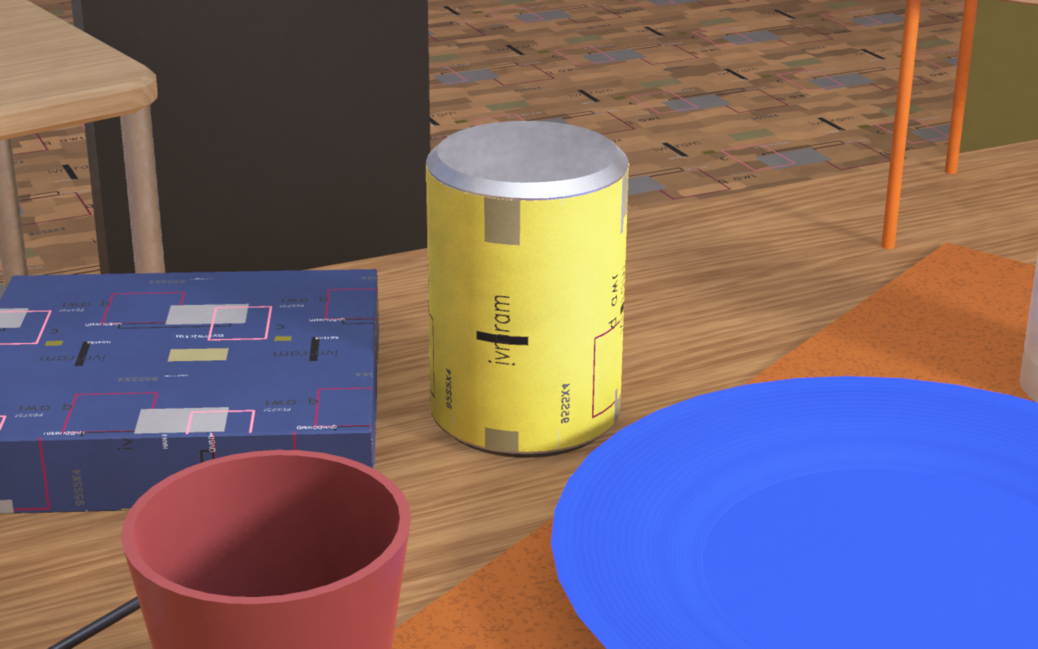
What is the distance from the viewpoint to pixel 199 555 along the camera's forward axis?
49.3 centimetres

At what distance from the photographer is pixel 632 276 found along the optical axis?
2.643 ft

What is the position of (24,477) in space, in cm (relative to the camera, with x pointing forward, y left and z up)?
(61.0, 17.3, -5.3)

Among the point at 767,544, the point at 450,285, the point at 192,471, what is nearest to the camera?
the point at 192,471

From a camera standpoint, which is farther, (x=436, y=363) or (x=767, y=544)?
(x=436, y=363)

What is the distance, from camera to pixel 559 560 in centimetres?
56.0

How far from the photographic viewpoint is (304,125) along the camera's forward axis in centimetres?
210.4

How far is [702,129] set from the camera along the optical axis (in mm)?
2863

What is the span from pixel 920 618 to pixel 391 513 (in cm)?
18.3

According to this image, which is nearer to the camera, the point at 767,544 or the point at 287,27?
the point at 767,544

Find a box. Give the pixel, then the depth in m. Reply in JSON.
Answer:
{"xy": [178, 377], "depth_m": 0.646}

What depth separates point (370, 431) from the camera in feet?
2.005

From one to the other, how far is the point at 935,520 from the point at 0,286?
1878 mm

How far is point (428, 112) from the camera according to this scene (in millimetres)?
2170

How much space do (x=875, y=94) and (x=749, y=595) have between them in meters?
2.575

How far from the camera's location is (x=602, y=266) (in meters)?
0.629

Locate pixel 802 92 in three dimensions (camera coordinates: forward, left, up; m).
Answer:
(3.042, -0.494, 0.405)

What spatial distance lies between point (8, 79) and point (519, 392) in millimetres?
1090
